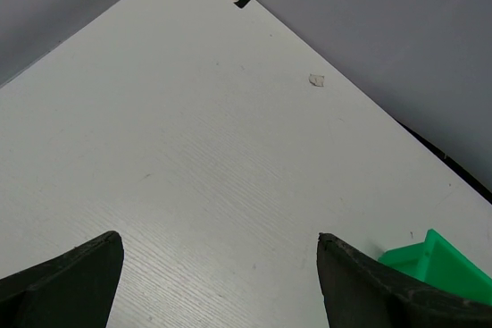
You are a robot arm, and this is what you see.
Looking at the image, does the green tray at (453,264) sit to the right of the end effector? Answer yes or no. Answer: yes
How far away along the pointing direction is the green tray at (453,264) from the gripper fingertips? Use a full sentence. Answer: Ignoring sideways offset, the green tray at (453,264) is ahead of the fingertips along the gripper's pointing direction by 12 centimeters.
